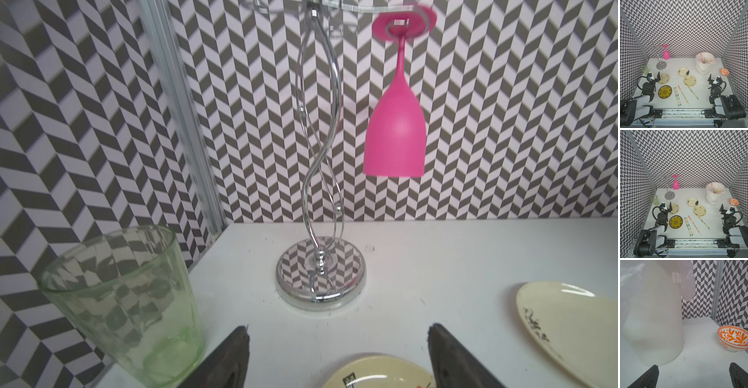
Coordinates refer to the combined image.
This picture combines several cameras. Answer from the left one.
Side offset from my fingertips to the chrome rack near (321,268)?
1.1 centimeters left
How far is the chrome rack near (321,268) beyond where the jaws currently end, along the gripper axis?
21.1 centimeters
